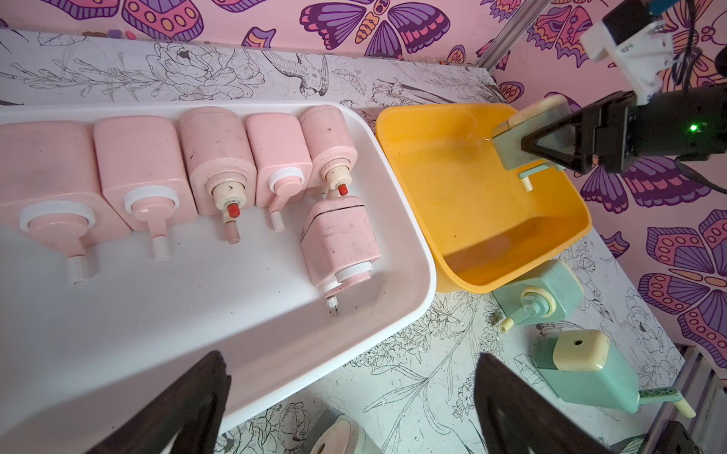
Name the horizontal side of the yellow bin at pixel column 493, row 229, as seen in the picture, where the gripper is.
Left
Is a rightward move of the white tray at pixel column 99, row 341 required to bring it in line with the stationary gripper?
Yes
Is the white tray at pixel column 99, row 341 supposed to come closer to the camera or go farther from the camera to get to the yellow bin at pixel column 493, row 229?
Farther
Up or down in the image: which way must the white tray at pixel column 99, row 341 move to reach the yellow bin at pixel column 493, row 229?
Up
